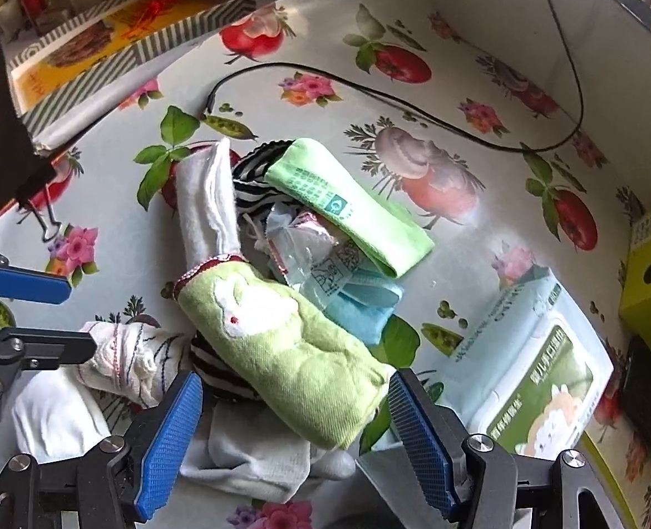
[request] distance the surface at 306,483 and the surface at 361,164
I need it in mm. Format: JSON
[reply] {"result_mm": 231}
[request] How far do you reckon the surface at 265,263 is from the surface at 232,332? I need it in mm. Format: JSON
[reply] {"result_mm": 82}
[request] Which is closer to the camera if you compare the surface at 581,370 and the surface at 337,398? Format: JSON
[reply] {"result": "surface at 337,398"}
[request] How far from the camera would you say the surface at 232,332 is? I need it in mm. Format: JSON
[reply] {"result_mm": 148}
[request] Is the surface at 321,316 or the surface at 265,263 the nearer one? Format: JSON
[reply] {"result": "surface at 321,316"}
